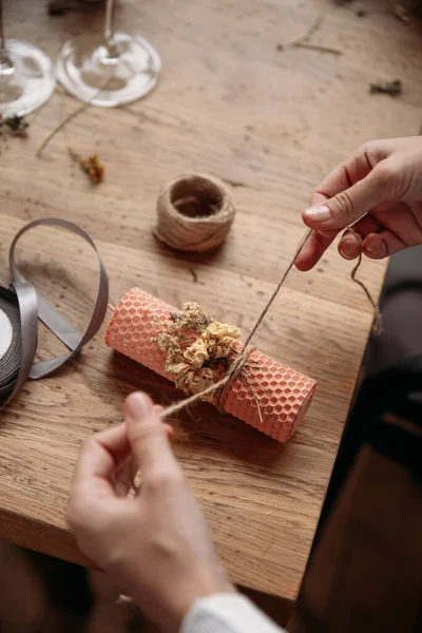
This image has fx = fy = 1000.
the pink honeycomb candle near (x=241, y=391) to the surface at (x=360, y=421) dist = 6.7 in
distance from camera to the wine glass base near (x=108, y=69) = 28.8 in
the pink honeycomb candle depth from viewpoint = 22.0 in
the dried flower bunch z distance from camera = 21.8 in
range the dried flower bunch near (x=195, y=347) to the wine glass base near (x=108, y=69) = 10.8 in
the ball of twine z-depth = 25.6 in
